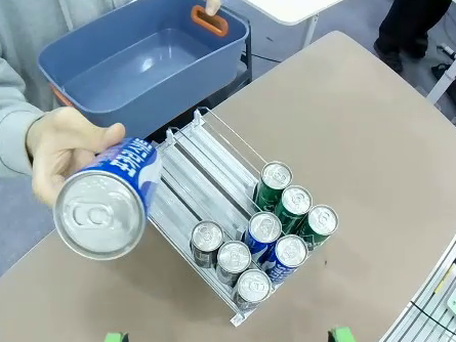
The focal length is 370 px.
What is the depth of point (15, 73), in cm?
47.0
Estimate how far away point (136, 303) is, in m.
0.649
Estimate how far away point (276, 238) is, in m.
0.559
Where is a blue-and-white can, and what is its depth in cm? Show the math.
Position in the image: (288, 255)
Edges: (274, 248), (295, 269)
Apparent span = √((295 − 274)² + (269 − 248)²) = 30 px
Physical span ≈ 4.6 cm
Depth = focal length × physical span / apparent span = 370 × 4.6 / 30 = 56.7 cm
